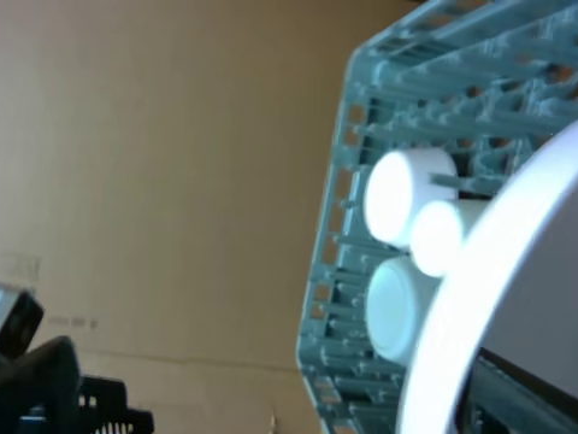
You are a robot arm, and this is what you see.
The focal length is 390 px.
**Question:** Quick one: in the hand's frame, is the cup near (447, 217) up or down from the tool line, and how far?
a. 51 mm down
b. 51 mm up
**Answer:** a

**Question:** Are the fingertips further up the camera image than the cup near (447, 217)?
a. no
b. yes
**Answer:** a

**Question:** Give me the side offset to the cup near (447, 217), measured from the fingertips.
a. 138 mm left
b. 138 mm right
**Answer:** b

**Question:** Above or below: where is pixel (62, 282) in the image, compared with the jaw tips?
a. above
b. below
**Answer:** a

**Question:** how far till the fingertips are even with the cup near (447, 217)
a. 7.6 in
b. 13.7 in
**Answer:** a

